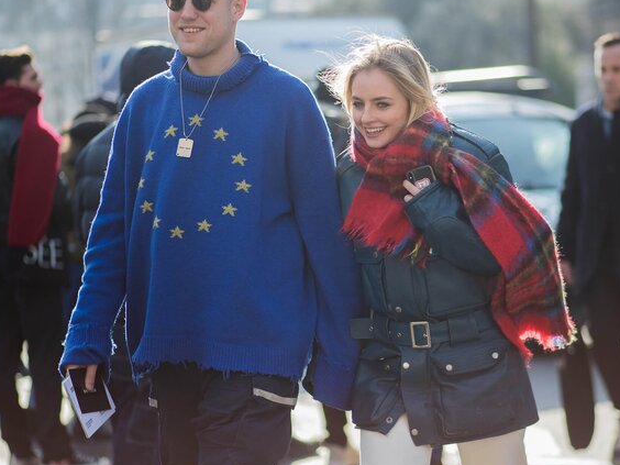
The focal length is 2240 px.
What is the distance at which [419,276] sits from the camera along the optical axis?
6.11m

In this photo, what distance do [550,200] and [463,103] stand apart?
1.90 meters

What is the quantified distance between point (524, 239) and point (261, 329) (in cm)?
77

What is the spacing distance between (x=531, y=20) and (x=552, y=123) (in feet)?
79.3

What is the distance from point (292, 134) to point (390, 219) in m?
0.37

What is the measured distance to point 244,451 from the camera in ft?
19.5

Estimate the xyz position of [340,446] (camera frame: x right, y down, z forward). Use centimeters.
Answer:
(15, 103, 1075)

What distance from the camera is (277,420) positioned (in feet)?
19.9

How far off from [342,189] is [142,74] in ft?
8.22

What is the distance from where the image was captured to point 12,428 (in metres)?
11.0

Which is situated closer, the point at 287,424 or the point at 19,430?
the point at 287,424

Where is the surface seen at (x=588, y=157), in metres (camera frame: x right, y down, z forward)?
(1.30, -0.35, 10.44)

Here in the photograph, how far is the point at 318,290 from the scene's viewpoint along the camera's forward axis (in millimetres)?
6211

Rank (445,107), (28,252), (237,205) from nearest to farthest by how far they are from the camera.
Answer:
1. (237,205)
2. (28,252)
3. (445,107)

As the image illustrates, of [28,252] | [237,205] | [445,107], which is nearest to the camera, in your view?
[237,205]

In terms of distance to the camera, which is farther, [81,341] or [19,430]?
[19,430]

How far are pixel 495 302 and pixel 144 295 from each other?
0.99 meters

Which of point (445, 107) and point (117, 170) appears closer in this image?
point (117, 170)

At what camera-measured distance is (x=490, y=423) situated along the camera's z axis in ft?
19.9

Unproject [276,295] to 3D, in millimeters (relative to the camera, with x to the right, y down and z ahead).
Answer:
(-91, 170, 6063)

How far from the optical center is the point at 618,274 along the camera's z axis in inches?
403

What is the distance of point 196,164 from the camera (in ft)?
20.0

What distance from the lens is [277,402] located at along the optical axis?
6.05 metres
